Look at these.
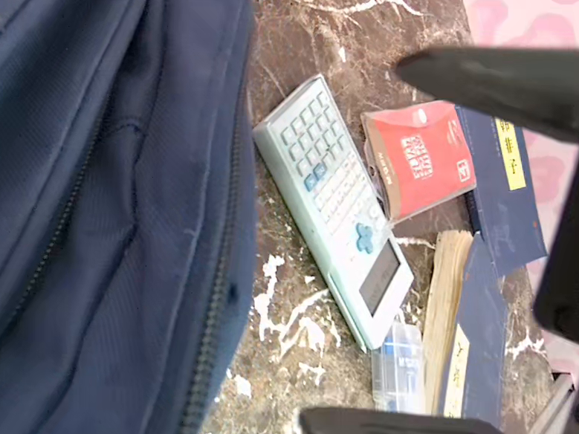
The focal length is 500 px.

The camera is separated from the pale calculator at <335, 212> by 35.0 cm.
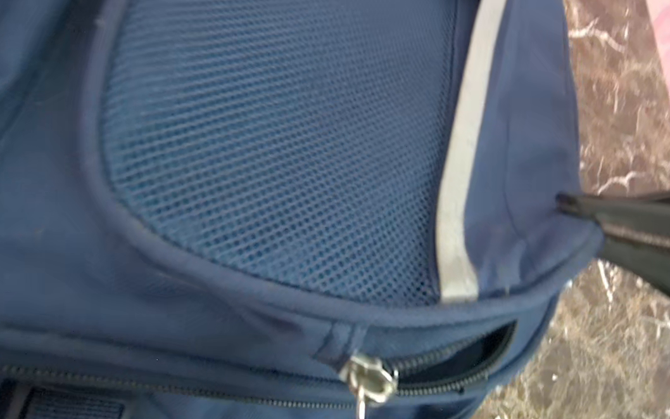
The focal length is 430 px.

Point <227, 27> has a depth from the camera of 10.8 cm.
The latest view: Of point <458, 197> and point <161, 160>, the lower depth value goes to point <161, 160>.
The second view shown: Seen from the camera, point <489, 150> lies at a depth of 13.8 cm.
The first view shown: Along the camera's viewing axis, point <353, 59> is 43.8 cm out.
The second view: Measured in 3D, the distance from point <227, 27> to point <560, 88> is 14.0 cm.
